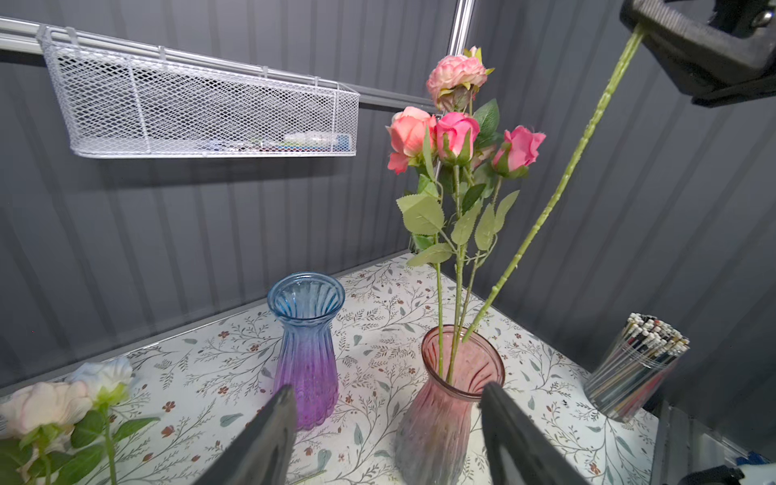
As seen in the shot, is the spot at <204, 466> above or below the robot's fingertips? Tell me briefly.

The spot at <204, 466> appears below the robot's fingertips in the shot.

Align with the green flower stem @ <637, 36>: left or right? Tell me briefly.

The answer is right.

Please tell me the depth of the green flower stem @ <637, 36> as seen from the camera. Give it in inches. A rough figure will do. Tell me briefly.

I'd say 7 inches.

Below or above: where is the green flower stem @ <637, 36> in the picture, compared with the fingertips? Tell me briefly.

In the picture, the green flower stem @ <637, 36> is above the fingertips.

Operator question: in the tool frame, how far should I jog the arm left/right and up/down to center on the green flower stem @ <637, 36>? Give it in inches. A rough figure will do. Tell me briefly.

It's 7 inches right and 5 inches up.

